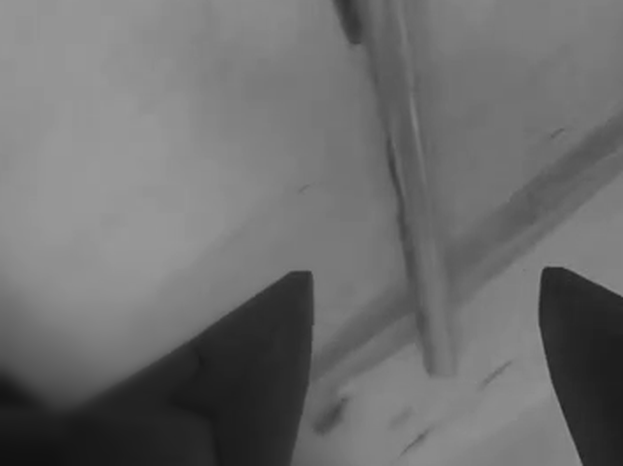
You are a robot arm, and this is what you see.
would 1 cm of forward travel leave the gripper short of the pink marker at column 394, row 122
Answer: Yes.
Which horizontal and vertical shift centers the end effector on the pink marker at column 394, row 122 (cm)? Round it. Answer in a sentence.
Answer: I'd say 1 cm to the left and 3 cm up.
